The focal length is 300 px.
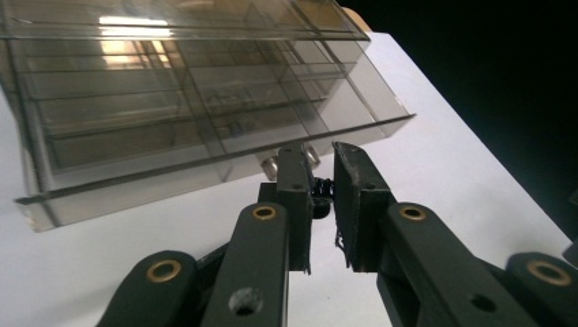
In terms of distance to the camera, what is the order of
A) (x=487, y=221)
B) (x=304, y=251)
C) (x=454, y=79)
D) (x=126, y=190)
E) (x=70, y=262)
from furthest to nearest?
(x=454, y=79)
(x=487, y=221)
(x=70, y=262)
(x=126, y=190)
(x=304, y=251)

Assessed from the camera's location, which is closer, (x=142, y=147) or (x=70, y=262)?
(x=70, y=262)

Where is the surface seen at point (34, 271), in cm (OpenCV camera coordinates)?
(-13.8, 5.9, 16.0)

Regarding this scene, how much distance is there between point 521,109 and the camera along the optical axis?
2.482ft

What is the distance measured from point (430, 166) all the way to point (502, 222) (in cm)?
11.0

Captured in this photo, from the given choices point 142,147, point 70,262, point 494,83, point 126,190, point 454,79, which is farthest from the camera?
point 454,79

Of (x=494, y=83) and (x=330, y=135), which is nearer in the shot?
(x=330, y=135)

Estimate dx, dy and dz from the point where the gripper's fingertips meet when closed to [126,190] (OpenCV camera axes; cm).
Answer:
(-7.4, 0.8, 0.4)

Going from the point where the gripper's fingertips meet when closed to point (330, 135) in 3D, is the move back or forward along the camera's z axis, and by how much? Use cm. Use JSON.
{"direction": "forward", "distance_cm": 6.0}

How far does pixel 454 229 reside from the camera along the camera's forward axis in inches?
12.43

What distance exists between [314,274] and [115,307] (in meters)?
0.189

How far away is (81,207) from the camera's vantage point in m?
0.113

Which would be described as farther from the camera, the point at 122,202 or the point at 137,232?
the point at 137,232

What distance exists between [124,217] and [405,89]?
0.413 meters

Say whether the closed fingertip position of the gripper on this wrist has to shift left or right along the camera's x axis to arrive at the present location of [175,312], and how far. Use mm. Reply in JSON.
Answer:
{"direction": "left", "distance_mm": 29}

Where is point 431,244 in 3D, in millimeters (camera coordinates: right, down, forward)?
(30, 17, 62)

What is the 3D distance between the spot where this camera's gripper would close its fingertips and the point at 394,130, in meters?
0.138

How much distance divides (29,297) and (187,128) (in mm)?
136

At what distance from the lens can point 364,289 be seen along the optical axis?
0.763 ft

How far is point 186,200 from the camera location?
21.5 centimetres

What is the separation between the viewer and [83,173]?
198 mm

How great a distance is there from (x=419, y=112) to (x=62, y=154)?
417mm

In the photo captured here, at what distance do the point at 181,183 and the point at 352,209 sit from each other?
0.274 ft

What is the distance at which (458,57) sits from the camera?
0.933m

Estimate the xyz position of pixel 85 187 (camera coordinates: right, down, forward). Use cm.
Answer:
(-7.2, 0.8, 10.4)

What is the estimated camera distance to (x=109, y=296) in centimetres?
16.6

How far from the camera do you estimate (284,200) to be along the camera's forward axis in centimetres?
8.0
